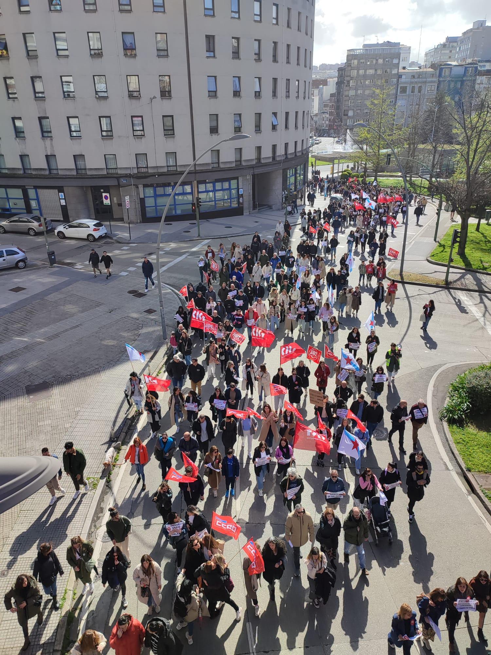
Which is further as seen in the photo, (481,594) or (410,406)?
(410,406)

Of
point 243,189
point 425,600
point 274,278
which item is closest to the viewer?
point 425,600

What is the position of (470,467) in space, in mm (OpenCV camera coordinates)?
(5666, 3528, 11680)

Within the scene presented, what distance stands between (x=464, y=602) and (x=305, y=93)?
55990 millimetres

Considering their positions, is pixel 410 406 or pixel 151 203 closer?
pixel 410 406

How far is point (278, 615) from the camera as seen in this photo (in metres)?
8.05

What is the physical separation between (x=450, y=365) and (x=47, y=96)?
36730mm

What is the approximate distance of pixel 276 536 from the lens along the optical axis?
9.57 m

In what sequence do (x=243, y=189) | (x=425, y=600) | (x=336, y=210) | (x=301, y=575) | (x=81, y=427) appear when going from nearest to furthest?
(x=425, y=600) → (x=301, y=575) → (x=81, y=427) → (x=336, y=210) → (x=243, y=189)

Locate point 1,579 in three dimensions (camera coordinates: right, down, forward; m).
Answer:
(-4.58, 4.73, 8.70)

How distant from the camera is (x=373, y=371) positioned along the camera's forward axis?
53.4 feet

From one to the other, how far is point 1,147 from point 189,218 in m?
16.8

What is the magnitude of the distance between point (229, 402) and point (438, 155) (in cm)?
7512

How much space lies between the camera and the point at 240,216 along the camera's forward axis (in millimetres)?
45375

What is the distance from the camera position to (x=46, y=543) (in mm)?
7980

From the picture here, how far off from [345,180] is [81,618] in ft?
211

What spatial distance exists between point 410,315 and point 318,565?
51.0 feet

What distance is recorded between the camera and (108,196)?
110ft

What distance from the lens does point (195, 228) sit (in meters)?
39.6

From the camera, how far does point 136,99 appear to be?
1476 inches

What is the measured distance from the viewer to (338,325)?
18.0 metres

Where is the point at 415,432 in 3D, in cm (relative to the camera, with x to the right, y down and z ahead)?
(447, 276, 1219)

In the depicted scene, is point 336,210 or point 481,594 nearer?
point 481,594
